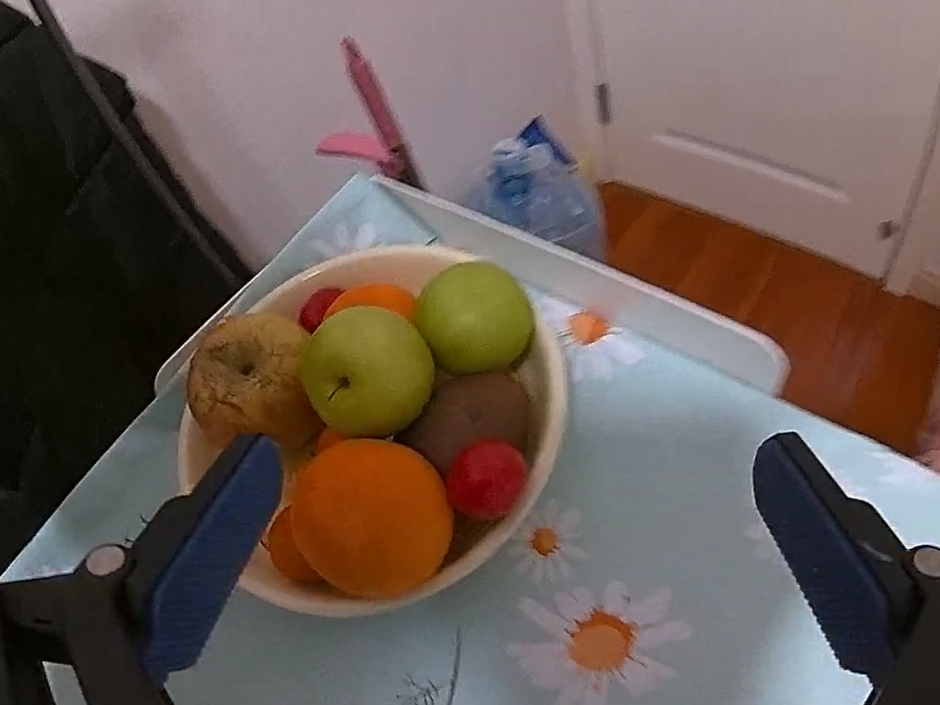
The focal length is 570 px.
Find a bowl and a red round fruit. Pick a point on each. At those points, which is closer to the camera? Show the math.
Bowl: pixel (405, 267), depth: about 31.4 cm
Red round fruit: pixel (488, 477), depth: about 19.4 cm
Compare the depths: 19.4 < 31.4
Closer to the camera: red round fruit
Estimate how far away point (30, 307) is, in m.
0.353
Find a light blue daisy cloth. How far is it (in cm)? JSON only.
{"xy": [632, 683], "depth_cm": 17.7}
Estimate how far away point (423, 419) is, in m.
0.230
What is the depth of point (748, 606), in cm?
18.7
